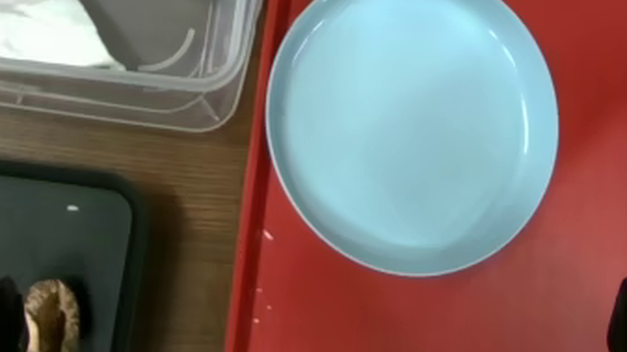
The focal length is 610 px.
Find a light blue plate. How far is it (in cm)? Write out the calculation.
Pixel: (415, 103)
Edge pixels: (268, 120), (557, 120)
Size in pixels = 557 - 268 = 289 px
Physical size: about 18.0 cm
Depth = focal length * physical size / size in pixels = 610 * 18.0 / 289 = 38.0 cm
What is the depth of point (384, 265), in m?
0.351
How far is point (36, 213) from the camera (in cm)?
31.9
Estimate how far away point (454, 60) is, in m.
0.384
